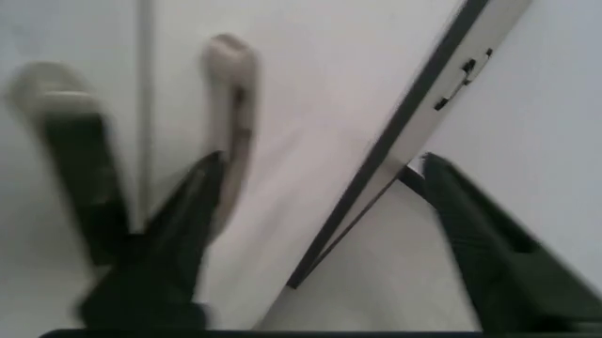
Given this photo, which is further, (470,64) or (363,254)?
(363,254)

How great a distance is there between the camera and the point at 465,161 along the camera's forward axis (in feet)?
3.310

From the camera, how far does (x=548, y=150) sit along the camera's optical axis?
2.894 ft

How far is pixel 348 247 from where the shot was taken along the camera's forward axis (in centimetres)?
88.6

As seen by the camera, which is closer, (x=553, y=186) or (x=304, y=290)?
(x=304, y=290)

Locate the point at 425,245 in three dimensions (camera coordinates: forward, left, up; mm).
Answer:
(1016, -425, -241)

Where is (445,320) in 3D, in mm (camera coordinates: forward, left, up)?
(842, -409, -408)

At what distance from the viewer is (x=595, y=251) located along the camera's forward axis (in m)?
0.936

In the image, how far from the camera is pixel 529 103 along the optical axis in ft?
2.814

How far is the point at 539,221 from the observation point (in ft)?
3.199

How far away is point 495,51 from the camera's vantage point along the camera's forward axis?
842 mm

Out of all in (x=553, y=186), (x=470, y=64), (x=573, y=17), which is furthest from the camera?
(x=553, y=186)

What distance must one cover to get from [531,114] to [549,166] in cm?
17.2

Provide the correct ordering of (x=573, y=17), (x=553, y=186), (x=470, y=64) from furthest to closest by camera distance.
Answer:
(x=553, y=186)
(x=573, y=17)
(x=470, y=64)

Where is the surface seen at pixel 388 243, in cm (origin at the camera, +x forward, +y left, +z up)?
(95.8, -28.6, -22.1)

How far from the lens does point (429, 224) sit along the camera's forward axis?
109.1 cm

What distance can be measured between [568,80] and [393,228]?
618 millimetres

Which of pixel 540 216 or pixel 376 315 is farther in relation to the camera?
pixel 540 216

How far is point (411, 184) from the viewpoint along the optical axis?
3.715 ft

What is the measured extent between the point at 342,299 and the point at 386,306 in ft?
0.421

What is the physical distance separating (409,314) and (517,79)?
2.336 ft

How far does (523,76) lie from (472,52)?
0.449 metres

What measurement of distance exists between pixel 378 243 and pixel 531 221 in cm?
51.7
